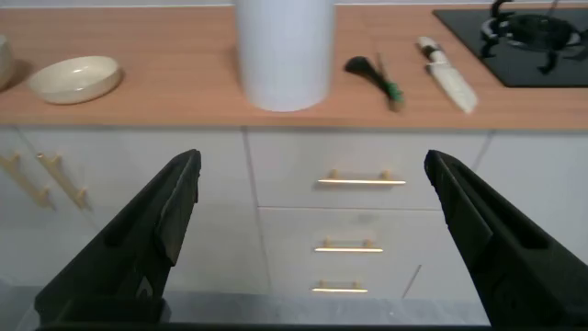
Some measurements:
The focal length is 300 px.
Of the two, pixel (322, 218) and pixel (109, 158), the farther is pixel (322, 218).
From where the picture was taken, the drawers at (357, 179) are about 0.552 meters away.
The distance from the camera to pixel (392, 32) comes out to 0.670 meters.
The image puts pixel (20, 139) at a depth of 0.527 meters.
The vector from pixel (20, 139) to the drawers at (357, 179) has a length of 0.611 meters.
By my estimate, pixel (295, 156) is 0.517 meters from the camera.
